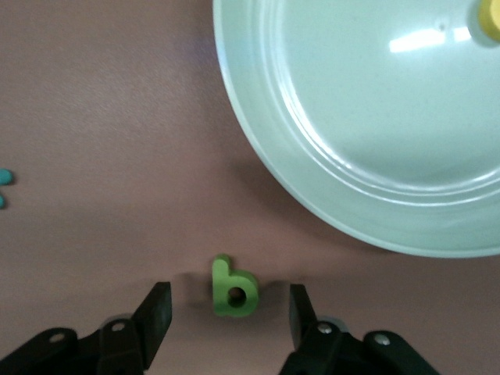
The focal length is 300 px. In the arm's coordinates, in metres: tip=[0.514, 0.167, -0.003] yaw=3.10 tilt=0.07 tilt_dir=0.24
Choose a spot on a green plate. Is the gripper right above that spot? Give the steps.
Green plate: at (365, 101)
Where the gripper would land: (232, 298)
Gap right in the picture ~ 0.065 m
Gap up in the picture ~ 0.102 m
Picture right, in the arm's axes = (cos(yaw), sin(yaw)) = (cos(3.10), sin(3.10)) = (-0.999, 0.042)
Picture up, in the arm's axes = (-sin(yaw), cos(yaw)) = (-0.042, -0.999)
Move = gap right * picture right + gap up * picture up = 0.065 * (-0.999, 0.042) + 0.102 * (-0.042, -0.999) = (-0.069, -0.099) m
Target = tip + move = (0.514, 0.167) + (-0.069, -0.099) = (0.445, 0.068) m
Distance to move = sqrt((-0.069)**2 + (-0.099)**2) = 0.121 m
Lined up (within 0.02 m)? 0.121 >= 0.02, so no
